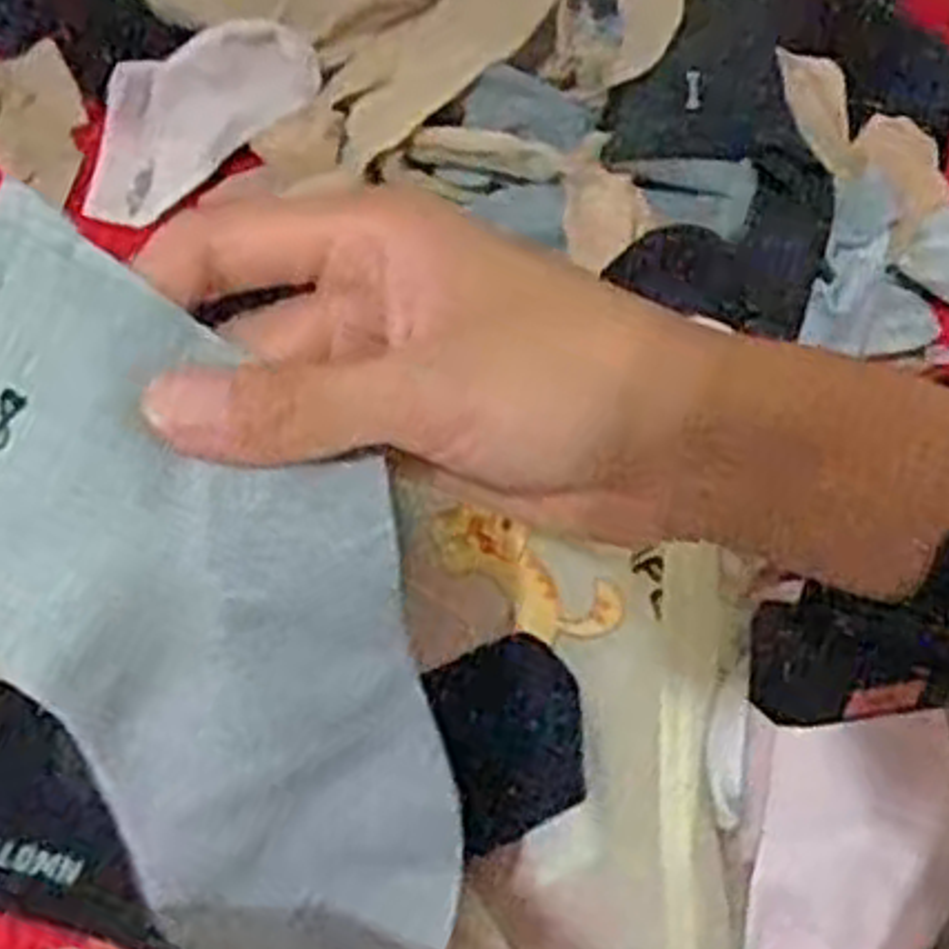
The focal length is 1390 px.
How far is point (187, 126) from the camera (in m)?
0.677
